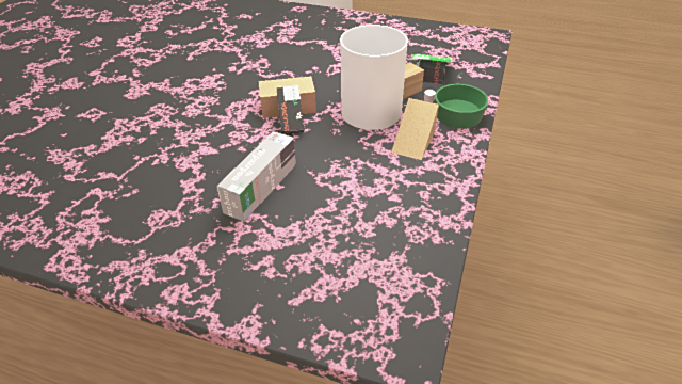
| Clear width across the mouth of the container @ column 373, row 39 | 0.116 m |
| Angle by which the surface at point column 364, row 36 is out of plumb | 0 deg |
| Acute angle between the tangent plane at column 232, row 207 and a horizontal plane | 90 deg |
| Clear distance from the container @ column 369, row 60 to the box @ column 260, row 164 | 0.154 m |
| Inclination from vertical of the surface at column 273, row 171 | 0 deg |
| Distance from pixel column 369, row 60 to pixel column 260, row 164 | 0.262 m |
